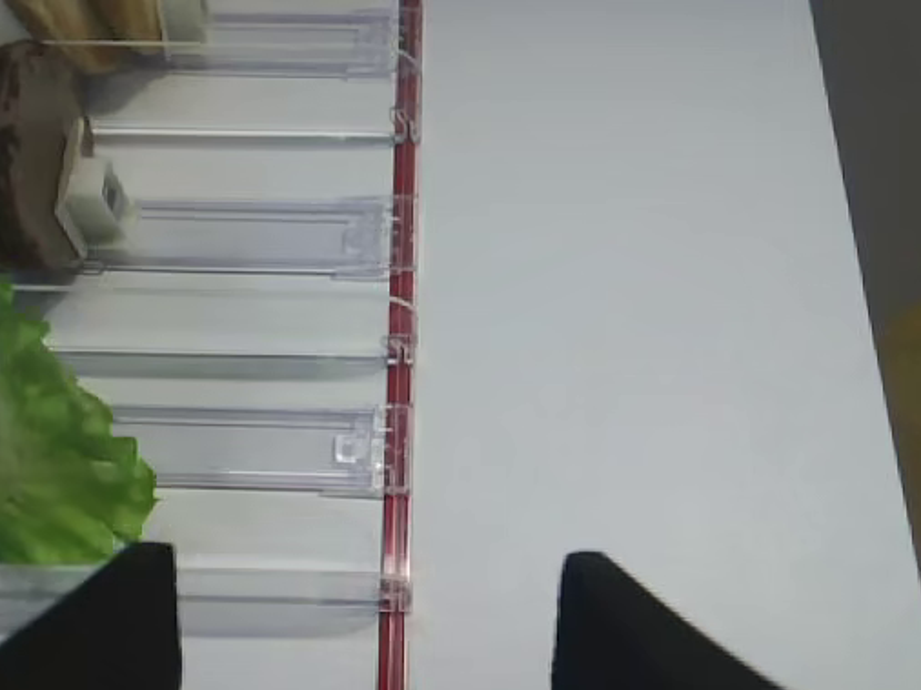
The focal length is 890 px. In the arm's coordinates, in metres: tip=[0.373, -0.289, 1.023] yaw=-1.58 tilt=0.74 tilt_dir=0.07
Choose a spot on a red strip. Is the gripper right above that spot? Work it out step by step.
Red strip: at (397, 505)
Going straight down, the gripper lands at: (414, 684)
Offset right in the image: about -0.007 m
Offset up in the image: about 0.070 m
Image right, in the arm's axes = (cos(yaw), sin(yaw)) = (cos(-1.58), sin(-1.58)) = (-0.009, -1.000)
Image up, in the arm's axes = (-sin(yaw), cos(yaw)) = (1.000, -0.009)
Move = offset right * image right + offset up * image up = -0.007 * (-0.009, -1.000) + 0.070 * (1.000, -0.009) = (0.070, 0.006) m
Goal = tip + move = (0.373, -0.289) + (0.070, 0.006) = (0.443, -0.283) m
Distance to move = sqrt(0.070^2 + 0.006^2) = 0.070 m
Lined up (within 0.02 m)? 0.070 >= 0.02, so no
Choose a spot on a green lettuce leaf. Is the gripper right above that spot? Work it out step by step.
Green lettuce leaf: at (70, 490)
Going straight down, the gripper lands at: (414, 684)
Offset right in the image: about -0.120 m
Offset up in the image: about 0.063 m
Image right, in the arm's axes = (cos(yaw), sin(yaw)) = (cos(-1.58), sin(-1.58)) = (-0.009, -1.000)
Image up, in the arm's axes = (-sin(yaw), cos(yaw)) = (1.000, -0.009)
Move = offset right * image right + offset up * image up = -0.120 * (-0.009, -1.000) + 0.063 * (1.000, -0.009) = (0.064, 0.119) m
Goal = tip + move = (0.373, -0.289) + (0.064, 0.119) = (0.437, -0.170) m
Distance to move = sqrt(0.064^2 + 0.119^2) = 0.135 m
Lined up (within 0.02 m)? 0.135 >= 0.02, so no
